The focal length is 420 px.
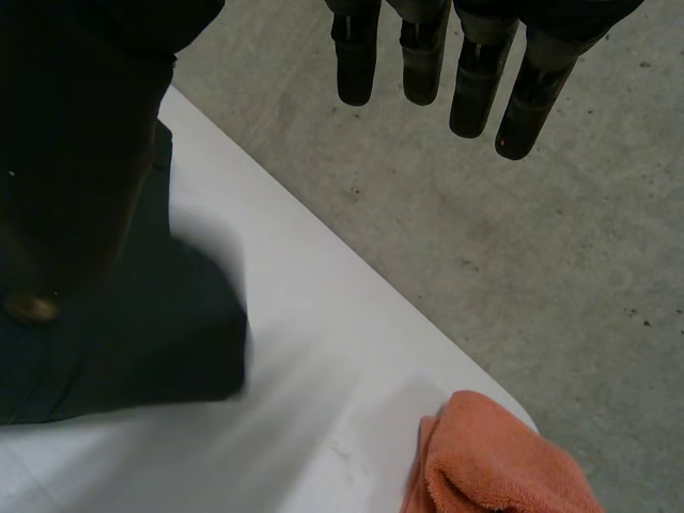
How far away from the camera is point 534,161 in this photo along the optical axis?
586mm

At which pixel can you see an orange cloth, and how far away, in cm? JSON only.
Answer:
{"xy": [502, 470], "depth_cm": 28.8}

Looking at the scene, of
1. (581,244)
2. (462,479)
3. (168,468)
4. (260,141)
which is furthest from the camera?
(260,141)

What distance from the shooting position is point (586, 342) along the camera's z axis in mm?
600

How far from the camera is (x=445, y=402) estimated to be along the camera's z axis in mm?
478

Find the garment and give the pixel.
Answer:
(139, 342)

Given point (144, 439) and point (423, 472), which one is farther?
point (423, 472)

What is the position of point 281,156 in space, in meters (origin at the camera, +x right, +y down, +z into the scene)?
(-0.096, -0.164, 0.714)

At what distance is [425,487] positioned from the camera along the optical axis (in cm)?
31.6

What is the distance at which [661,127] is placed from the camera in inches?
20.89

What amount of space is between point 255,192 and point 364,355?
0.294 metres

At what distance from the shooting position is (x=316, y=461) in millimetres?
289

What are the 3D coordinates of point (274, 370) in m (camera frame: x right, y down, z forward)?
(-0.051, 0.093, 0.333)

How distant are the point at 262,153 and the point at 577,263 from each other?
1.709ft

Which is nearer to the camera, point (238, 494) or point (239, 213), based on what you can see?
point (238, 494)

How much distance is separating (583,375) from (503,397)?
0.385 ft

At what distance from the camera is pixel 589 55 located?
0.543 metres

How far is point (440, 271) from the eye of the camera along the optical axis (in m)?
0.655

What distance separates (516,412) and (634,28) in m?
0.534
